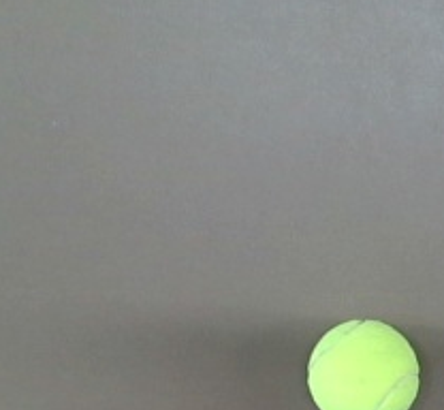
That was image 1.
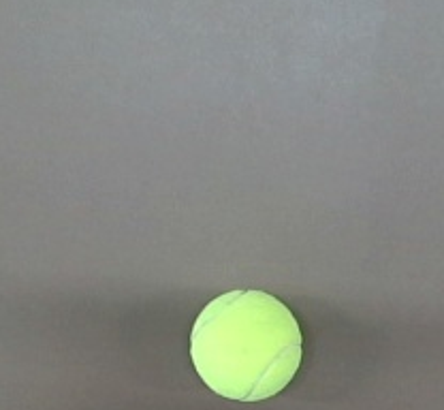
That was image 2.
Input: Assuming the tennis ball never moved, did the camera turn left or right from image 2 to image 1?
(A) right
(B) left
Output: B
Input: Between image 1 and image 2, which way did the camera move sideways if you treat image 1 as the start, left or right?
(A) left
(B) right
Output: B
